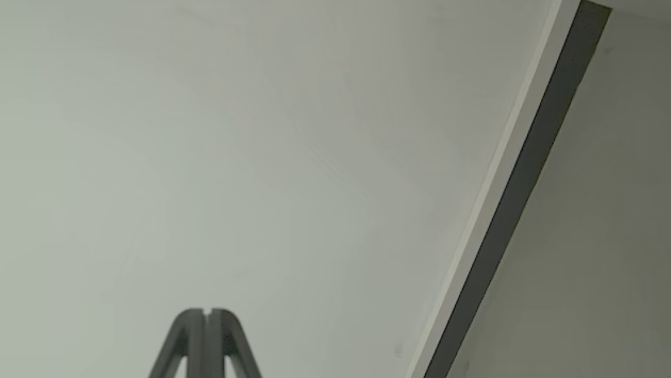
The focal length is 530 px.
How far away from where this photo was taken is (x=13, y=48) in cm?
53.5

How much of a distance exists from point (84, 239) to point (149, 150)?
0.150 m

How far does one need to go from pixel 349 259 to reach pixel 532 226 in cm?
24.4

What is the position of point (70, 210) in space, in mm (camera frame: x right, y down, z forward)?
(-331, 20, 617)

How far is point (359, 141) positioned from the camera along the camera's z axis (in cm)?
68.6

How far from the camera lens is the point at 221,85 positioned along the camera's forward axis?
614 mm

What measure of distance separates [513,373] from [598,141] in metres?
0.314

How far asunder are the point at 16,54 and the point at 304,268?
445mm

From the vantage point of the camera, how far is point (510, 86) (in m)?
0.712

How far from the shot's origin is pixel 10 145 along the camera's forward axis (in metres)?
0.568

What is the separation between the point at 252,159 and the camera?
2.159 ft

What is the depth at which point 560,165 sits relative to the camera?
74.8 cm

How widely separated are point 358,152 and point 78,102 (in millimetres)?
342

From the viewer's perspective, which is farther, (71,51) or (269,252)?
(269,252)

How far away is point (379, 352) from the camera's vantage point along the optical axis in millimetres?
836

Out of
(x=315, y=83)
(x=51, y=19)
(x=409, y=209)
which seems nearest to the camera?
(x=51, y=19)

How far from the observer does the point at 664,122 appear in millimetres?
626

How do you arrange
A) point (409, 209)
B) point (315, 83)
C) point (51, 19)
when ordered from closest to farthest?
point (51, 19) < point (315, 83) < point (409, 209)

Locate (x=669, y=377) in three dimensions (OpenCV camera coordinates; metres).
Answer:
(0.326, 0.187, 0.558)

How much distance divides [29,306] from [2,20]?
36.8 cm

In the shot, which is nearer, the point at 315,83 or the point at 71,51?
the point at 71,51

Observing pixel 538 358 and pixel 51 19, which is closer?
pixel 51 19

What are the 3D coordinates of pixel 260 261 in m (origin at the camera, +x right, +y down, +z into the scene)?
(-0.102, 0.098, 0.717)
